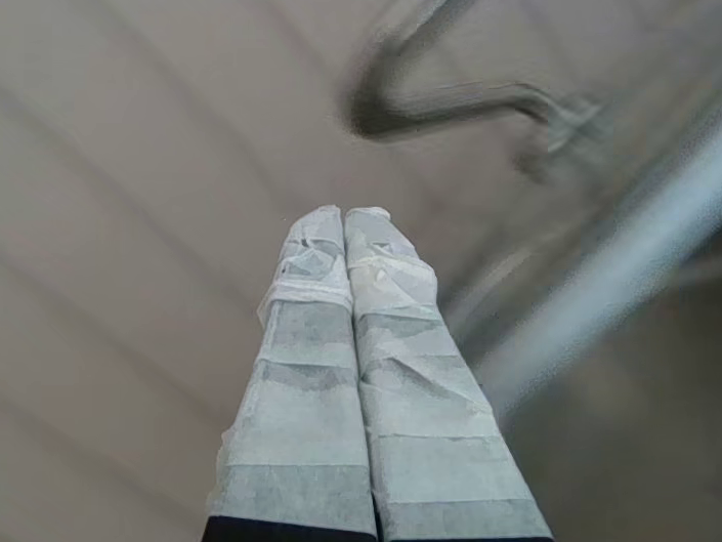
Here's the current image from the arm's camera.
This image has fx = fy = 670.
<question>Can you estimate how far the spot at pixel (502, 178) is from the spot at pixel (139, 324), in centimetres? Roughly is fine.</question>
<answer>I'd say 29 centimetres.</answer>
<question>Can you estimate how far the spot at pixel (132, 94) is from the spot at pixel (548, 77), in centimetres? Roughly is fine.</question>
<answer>I'd say 31 centimetres.</answer>
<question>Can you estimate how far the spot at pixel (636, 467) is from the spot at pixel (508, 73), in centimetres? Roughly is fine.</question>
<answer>I'd say 28 centimetres.</answer>
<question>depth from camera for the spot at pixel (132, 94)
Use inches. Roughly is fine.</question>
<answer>It's 15 inches away.</answer>
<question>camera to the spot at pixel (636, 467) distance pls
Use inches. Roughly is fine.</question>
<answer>16 inches from the camera.</answer>
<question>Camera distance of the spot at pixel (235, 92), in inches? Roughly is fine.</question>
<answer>About 16 inches.</answer>
